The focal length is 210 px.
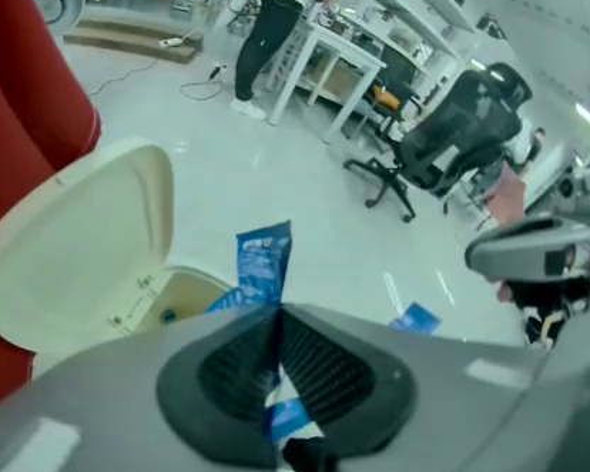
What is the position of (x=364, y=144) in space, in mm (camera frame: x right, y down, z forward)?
(750, -945, 2104)

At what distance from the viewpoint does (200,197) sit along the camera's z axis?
0.861 m

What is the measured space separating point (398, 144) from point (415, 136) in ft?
0.375

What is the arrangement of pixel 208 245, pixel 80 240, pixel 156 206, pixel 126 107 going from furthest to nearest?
1. pixel 126 107
2. pixel 208 245
3. pixel 156 206
4. pixel 80 240

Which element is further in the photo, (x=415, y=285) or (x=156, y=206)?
(x=415, y=285)

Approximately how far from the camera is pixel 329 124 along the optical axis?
6.528ft

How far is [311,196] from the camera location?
3.998 ft

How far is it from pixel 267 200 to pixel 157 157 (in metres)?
0.905

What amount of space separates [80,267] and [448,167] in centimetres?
152.8

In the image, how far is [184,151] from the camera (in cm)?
94.1

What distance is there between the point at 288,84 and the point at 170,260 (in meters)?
1.407

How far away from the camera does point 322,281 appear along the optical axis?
94.3cm

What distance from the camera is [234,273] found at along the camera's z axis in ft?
2.532

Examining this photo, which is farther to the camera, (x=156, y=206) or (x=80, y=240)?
(x=156, y=206)

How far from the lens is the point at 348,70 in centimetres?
194.2

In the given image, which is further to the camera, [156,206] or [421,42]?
[421,42]

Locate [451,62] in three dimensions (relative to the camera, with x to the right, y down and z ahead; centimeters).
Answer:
(219.2, -221.0, 198.6)

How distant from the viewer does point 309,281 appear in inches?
35.93

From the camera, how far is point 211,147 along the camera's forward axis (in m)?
1.045

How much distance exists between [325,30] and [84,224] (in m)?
1.501

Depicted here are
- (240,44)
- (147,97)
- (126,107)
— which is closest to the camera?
(126,107)

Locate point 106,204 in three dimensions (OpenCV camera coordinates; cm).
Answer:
(-13.8, -1.8, 12.3)

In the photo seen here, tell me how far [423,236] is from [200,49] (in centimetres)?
292.6
